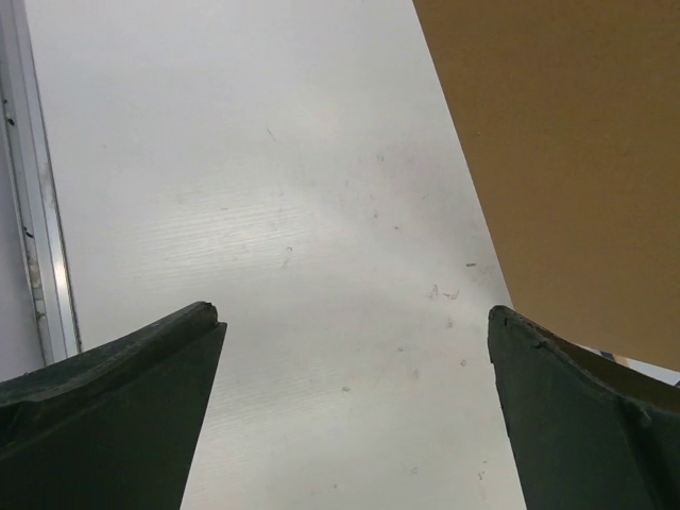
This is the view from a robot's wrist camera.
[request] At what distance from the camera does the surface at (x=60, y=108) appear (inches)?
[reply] About 16.4 inches from the camera.
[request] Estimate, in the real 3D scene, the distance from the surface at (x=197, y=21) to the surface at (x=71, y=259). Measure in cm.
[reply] About 25.0 centimetres, straight-line.
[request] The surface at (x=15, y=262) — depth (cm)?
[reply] Roughly 40.1 centimetres.
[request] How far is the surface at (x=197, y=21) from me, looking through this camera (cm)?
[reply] Estimated at 44.8 centimetres.
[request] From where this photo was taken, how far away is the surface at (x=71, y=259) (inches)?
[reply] Looks like 16.3 inches.
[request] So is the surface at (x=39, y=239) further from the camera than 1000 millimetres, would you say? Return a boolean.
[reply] false
